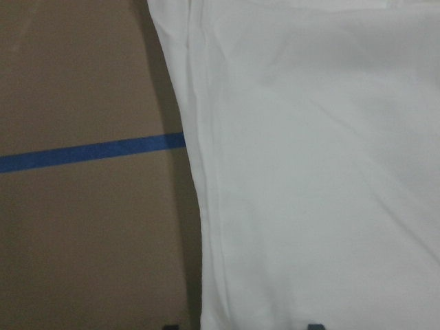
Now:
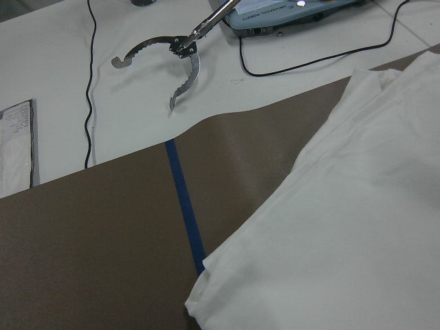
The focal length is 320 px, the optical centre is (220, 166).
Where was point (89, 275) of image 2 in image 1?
out of view
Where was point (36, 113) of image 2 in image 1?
out of view
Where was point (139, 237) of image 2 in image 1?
out of view
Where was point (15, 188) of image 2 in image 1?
out of view
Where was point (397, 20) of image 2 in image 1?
out of view
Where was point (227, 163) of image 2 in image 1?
out of view
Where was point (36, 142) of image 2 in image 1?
out of view
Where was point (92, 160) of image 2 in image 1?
out of view
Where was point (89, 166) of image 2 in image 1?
out of view
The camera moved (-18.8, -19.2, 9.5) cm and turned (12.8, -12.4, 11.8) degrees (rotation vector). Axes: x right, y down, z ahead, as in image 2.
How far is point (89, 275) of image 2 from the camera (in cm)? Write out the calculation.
Match in image 1: out of view, so can't triangulate
Estimated depth ≈ 26.1 cm
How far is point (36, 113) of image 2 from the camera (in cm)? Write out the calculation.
Match in image 1: out of view, so can't triangulate
Estimated depth ≈ 56.7 cm
